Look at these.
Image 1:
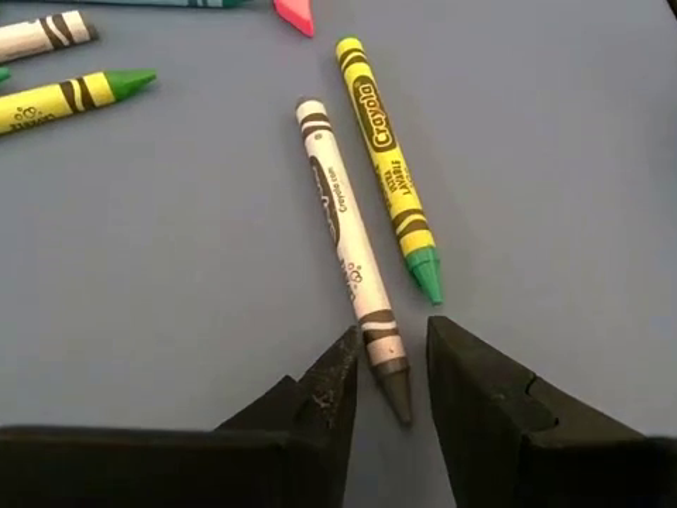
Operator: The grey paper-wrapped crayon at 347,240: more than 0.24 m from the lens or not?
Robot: Nope
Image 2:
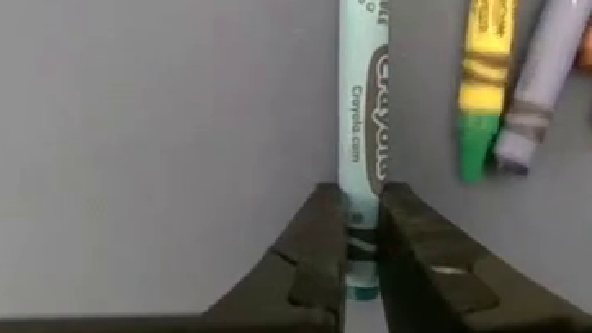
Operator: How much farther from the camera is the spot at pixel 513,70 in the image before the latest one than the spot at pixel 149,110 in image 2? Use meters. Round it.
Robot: 0.04
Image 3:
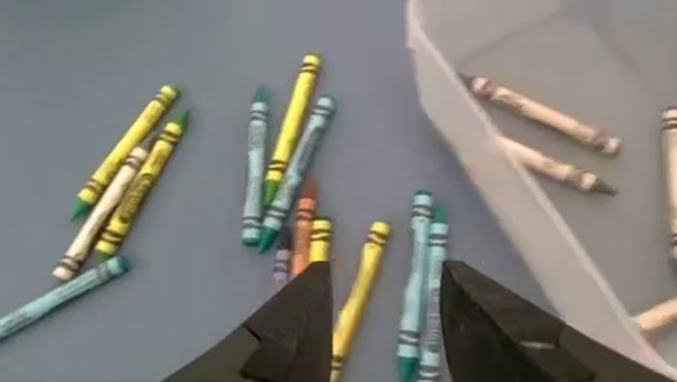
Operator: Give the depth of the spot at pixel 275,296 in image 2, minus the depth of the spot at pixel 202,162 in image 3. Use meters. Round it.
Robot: -0.21
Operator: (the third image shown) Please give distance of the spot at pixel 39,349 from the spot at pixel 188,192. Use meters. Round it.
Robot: 0.10
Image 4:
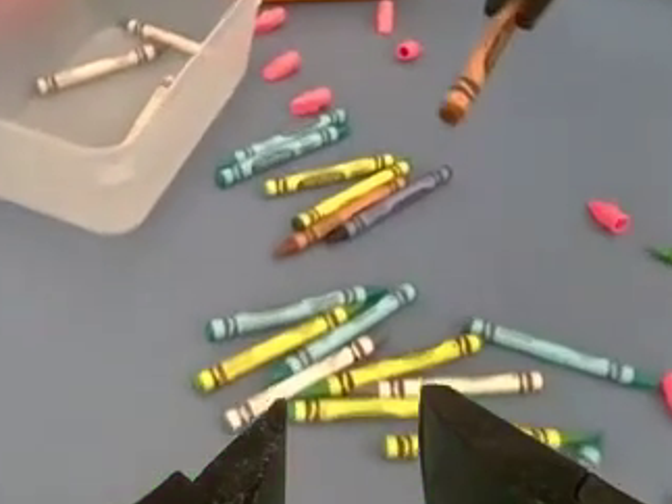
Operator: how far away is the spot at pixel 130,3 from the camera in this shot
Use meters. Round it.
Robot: 0.45
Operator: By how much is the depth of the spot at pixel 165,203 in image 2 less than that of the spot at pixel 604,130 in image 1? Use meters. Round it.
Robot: 0.03
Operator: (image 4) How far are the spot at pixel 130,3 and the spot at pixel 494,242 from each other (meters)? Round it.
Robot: 0.28
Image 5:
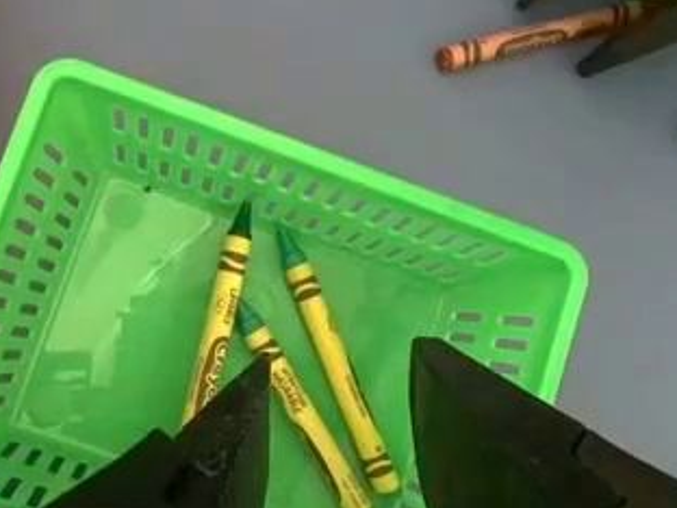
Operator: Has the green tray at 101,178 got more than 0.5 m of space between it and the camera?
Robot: Nope
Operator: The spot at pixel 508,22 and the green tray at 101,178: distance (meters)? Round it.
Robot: 0.16
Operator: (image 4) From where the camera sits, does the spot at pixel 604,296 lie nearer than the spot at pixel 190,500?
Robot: Nope
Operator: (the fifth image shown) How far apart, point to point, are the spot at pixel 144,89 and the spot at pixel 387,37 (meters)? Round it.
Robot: 0.11
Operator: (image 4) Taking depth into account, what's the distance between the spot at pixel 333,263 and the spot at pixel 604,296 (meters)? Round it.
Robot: 0.14
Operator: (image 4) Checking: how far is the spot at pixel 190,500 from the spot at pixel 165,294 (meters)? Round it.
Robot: 0.27
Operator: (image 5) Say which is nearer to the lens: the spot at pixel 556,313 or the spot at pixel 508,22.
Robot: spot at pixel 556,313
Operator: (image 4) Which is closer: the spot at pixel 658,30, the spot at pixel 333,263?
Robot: spot at pixel 333,263
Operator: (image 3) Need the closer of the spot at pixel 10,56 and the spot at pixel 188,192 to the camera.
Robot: spot at pixel 188,192
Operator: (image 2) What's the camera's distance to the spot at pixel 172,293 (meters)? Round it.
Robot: 0.12
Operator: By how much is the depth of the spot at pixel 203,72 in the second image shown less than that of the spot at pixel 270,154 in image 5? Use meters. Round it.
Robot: 0.07
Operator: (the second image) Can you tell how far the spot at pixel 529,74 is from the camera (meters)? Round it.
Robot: 0.10
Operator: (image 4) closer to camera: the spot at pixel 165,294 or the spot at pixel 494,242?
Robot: spot at pixel 165,294
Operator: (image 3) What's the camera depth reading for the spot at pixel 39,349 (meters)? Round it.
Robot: 0.24
